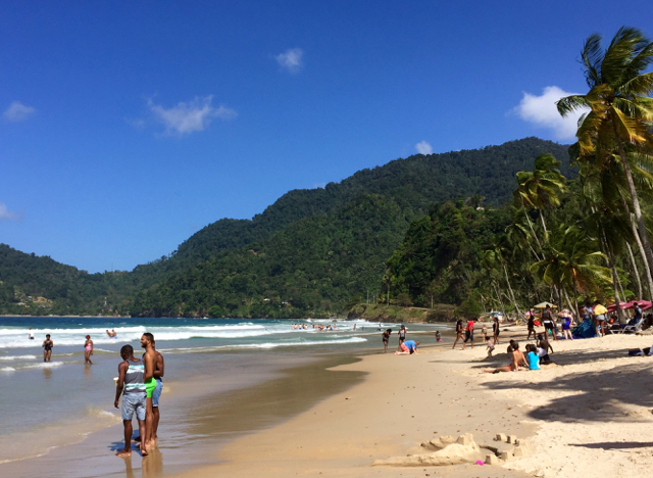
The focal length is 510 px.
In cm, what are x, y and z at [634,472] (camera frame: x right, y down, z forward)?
(279, 212, 463)

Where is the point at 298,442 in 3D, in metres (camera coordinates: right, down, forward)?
(-0.42, 3.07, 7.69)

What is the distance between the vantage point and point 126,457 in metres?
7.20

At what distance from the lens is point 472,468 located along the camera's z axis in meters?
5.32

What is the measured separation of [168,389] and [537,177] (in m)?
27.2

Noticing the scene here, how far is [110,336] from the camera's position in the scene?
1791 inches

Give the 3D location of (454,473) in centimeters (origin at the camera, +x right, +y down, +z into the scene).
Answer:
(131, 239, 520)

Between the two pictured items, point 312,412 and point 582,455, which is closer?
point 582,455

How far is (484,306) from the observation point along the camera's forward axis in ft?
237

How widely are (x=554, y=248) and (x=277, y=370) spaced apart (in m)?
16.9

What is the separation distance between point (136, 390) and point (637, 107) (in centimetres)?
1543

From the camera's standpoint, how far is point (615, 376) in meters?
10.0

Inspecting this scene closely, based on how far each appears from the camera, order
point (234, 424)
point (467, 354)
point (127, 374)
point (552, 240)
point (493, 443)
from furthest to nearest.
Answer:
point (552, 240)
point (467, 354)
point (234, 424)
point (127, 374)
point (493, 443)

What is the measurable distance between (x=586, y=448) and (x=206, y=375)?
1460 cm

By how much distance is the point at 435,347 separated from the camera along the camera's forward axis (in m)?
27.9

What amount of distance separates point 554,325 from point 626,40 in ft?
41.0

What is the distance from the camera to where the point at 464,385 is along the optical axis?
39.5 ft

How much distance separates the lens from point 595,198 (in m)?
24.0

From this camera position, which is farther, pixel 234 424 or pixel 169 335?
pixel 169 335

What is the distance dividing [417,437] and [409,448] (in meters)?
0.71

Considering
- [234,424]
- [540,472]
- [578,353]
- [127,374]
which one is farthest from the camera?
[578,353]

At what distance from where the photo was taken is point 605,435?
614 centimetres

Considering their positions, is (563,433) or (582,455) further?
(563,433)
